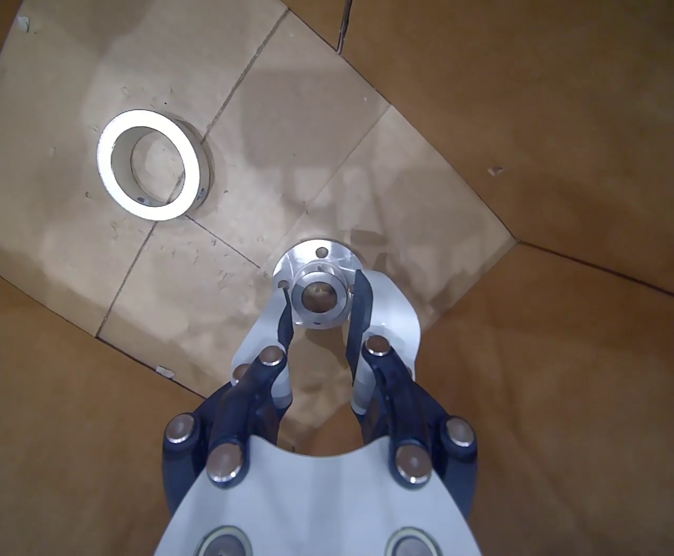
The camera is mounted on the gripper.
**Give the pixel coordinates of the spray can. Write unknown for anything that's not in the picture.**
unknown

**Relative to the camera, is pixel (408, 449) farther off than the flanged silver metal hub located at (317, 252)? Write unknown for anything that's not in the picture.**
Nope.

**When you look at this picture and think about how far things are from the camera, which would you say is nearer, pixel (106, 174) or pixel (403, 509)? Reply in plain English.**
The closer one is pixel (403, 509).

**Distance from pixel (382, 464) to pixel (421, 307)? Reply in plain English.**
About 130 mm apart.

